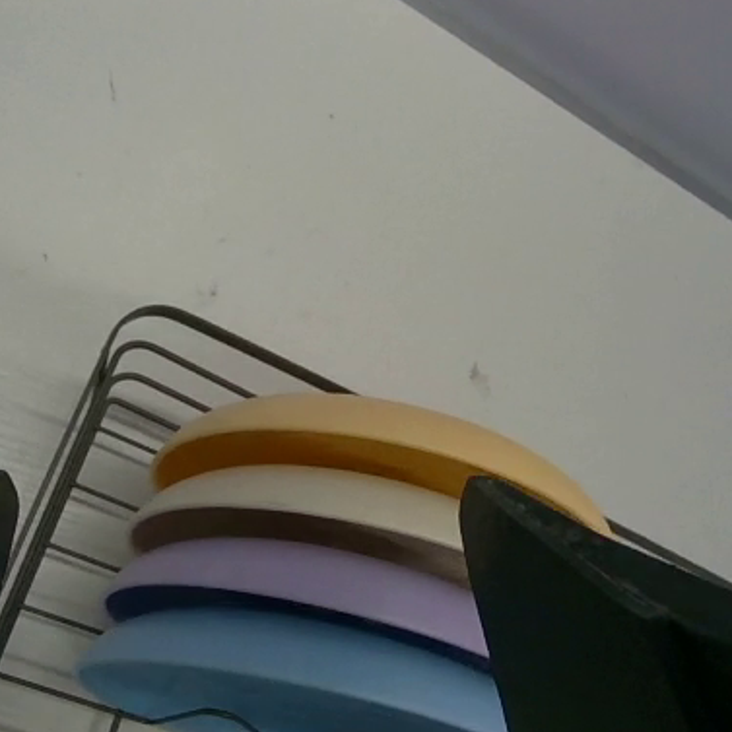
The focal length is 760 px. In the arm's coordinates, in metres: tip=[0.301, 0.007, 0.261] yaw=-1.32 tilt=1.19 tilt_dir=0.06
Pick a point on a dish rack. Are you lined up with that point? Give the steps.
Dish rack: pixel (154, 377)
Going straight down, the gripper lands at: (32, 553)
Gap right in the picture ≈ 0.056 m
Gap up in the picture ≈ 0.095 m
Picture right, in the arm's axes = (cos(yaw), sin(yaw)) = (cos(-1.32), sin(-1.32)) = (0.248, -0.969)
Picture up, in the arm's axes = (-sin(yaw), cos(yaw)) = (0.969, 0.248)
Move = gap right · picture right + gap up · picture up = 0.056 · (0.248, -0.969) + 0.095 · (0.969, 0.248) = (0.106, -0.031) m
New position = tip + move = (0.301, 0.007) + (0.106, -0.031) = (0.407, -0.024) m
Distance to move = √(0.106² + (-0.031)²) = 0.110 m
Lined up (within 0.02 m)? 0.110 ≥ 0.02, so no
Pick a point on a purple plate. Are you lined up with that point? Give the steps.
Purple plate: pixel (418, 608)
Going straight down, the gripper lands at: (32, 553)
Gap right in the picture ≈ 0.082 m
Gap up in the picture ≈ -0.024 m
Picture right, in the arm's axes = (cos(yaw), sin(yaw)) = (cos(-1.32), sin(-1.32)) = (0.248, -0.969)
Picture up, in the arm's axes = (-sin(yaw), cos(yaw)) = (0.969, 0.248)
Move = gap right · picture right + gap up · picture up = 0.082 · (0.248, -0.969) + (-0.024) · (0.969, 0.248) = (-0.003, -0.085) m
New position = tip + move = (0.301, 0.007) + (-0.003, -0.085) = (0.298, -0.078) m
Distance to move = √((-0.003)² + (-0.085)²) = 0.085 m
Lined up (within 0.02 m)? 0.085 ≥ 0.02, so no
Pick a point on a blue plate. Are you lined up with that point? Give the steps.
Blue plate: pixel (315, 682)
Going straight down, the gripper lands at: (32, 553)
Gap right in the picture ≈ 0.052 m
Gap up in the picture ≈ -0.044 m
Picture right, in the arm's axes = (cos(yaw), sin(yaw)) = (cos(-1.32), sin(-1.32)) = (0.248, -0.969)
Picture up, in the arm's axes = (-sin(yaw), cos(yaw)) = (0.969, 0.248)
Move = gap right · picture right + gap up · picture up = 0.052 · (0.248, -0.969) + (-0.044) · (0.969, 0.248) = (-0.030, -0.061) m
New position = tip + move = (0.301, 0.007) + (-0.030, -0.061) = (0.271, -0.054) m
Distance to move = √((-0.030)² + (-0.061)²) = 0.068 m
Lined up (within 0.02 m)? 0.068 ≥ 0.02, so no
